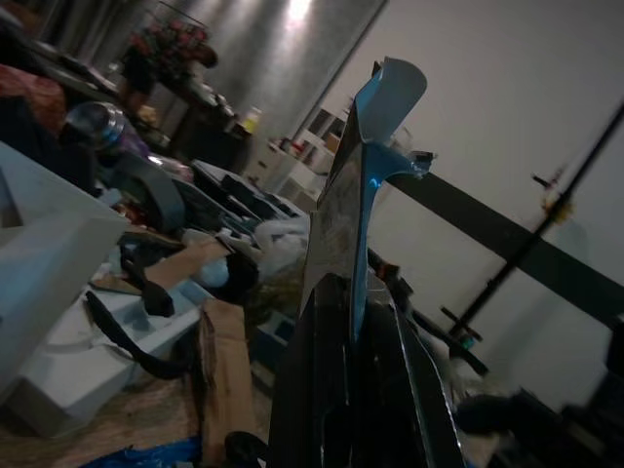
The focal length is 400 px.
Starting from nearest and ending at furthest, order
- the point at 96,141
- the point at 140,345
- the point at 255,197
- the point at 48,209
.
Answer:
the point at 48,209
the point at 140,345
the point at 96,141
the point at 255,197

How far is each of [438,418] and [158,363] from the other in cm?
22.0

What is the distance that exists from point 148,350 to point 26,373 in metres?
0.075

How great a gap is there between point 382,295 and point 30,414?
193 millimetres

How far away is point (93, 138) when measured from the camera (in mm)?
429

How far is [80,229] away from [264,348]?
0.206 metres

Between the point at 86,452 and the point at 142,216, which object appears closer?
the point at 86,452

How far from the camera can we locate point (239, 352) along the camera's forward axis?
0.305m

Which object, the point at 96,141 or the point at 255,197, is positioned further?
the point at 255,197

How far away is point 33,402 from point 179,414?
86mm

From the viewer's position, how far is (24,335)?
16.2cm

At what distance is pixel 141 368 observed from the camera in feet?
0.821

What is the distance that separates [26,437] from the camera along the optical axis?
181mm

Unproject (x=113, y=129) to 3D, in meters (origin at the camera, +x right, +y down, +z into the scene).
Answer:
(-0.228, -0.114, 0.440)

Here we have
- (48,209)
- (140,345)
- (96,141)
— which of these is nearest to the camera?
(48,209)

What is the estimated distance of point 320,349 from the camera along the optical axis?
0.071 m

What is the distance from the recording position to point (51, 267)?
161 mm

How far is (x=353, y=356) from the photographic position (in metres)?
0.075

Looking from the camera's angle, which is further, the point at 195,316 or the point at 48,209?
the point at 195,316

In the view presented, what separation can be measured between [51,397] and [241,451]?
0.101 metres

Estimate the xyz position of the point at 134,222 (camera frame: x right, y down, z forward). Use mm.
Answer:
(-201, -9, 433)

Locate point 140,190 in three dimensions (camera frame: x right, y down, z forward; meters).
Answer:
(-0.198, -0.046, 0.443)

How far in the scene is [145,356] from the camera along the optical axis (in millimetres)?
239
